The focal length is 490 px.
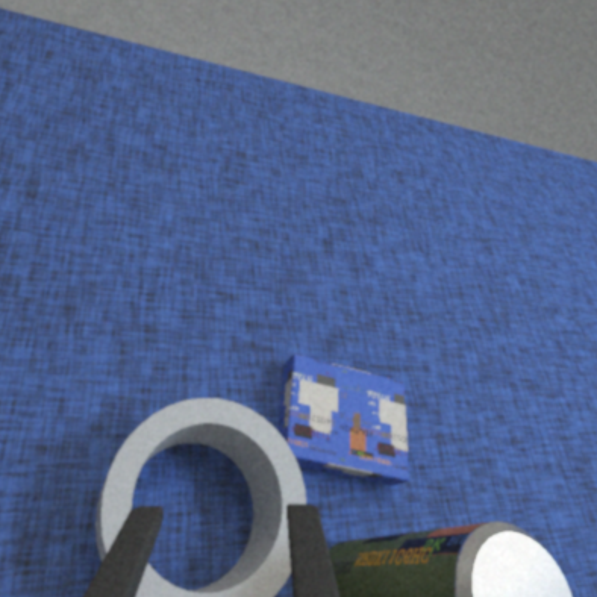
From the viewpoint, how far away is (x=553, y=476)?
0.398 meters

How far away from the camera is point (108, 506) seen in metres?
0.224

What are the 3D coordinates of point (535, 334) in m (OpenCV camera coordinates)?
(0.216, 0.031, 0.468)

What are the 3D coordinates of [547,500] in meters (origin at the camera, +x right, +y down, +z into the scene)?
(0.183, 0.149, 0.385)

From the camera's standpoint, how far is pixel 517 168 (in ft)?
1.954

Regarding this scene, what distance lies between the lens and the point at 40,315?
29.6 cm

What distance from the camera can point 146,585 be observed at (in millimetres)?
217

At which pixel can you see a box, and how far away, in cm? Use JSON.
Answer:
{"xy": [344, 420], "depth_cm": 32.4}

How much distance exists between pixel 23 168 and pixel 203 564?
11.39 inches

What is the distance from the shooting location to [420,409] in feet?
1.239

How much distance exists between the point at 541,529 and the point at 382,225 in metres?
0.266

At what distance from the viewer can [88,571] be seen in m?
0.249

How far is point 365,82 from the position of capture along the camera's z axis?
2285 millimetres
